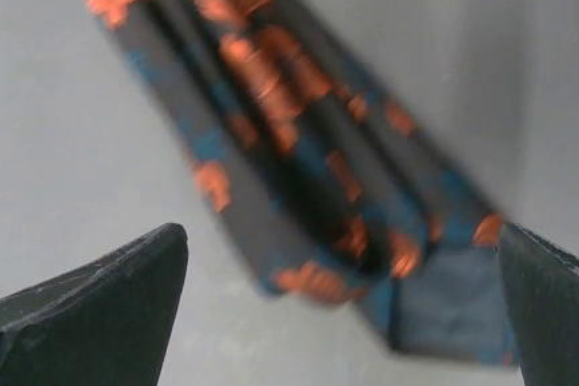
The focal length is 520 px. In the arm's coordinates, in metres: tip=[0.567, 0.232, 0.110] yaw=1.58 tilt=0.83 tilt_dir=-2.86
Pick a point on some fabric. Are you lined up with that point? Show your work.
Fabric: at (336, 199)
Where the gripper would land if lowered vertically: (387, 201)
Offset right in the picture: about -0.019 m
Offset up in the picture: about 0.001 m
Picture right, in the arm's axes = (cos(yaw), sin(yaw)) = (cos(1.58), sin(1.58)) = (-0.009, 1.000)
Picture up, in the arm's axes = (-sin(yaw), cos(yaw)) = (-1.000, -0.009)
Move = offset right * picture right + offset up * picture up = -0.019 * (-0.009, 1.000) + 0.001 * (-1.000, -0.009) = (-0.001, -0.019) m
Target = tip + move = (0.567, 0.232) + (-0.001, -0.019) = (0.566, 0.213) m
Length of the move = sqrt((-0.001)^2 + (-0.019)^2) = 0.019 m
Lined up (within 0.02 m)? 0.019 < 0.02, so yes
